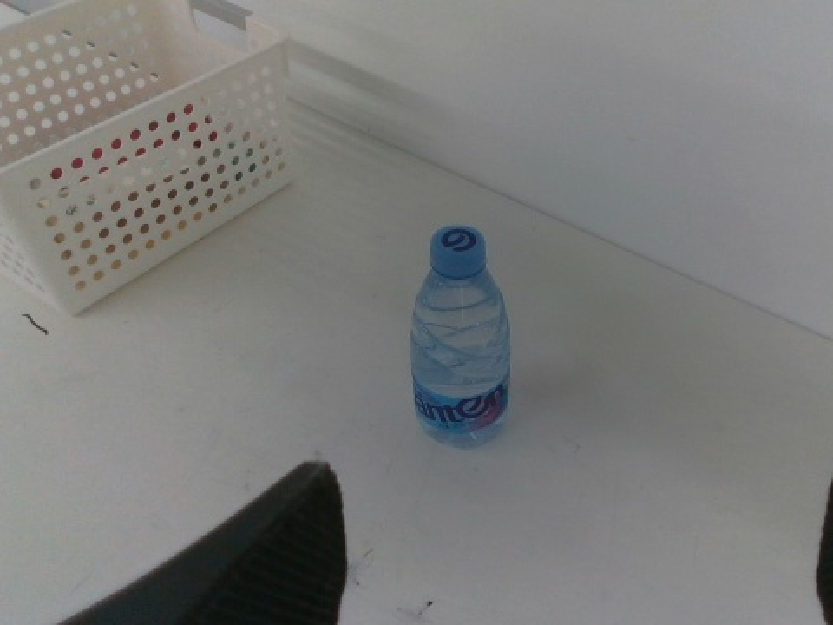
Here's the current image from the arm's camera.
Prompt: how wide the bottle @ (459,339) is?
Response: 62 millimeters

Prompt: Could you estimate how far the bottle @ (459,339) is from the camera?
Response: 470 millimeters

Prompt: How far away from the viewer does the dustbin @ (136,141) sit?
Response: 564 millimeters

